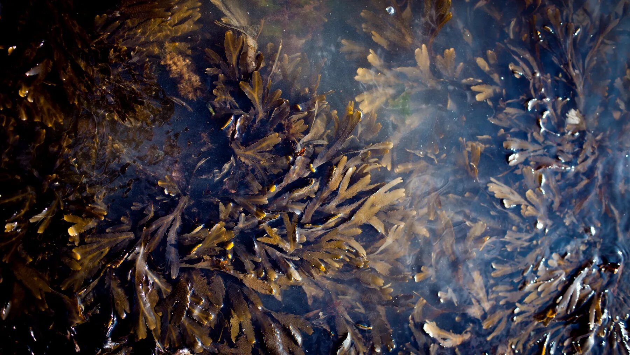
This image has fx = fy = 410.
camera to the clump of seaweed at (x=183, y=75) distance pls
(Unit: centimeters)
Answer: around 59.0cm
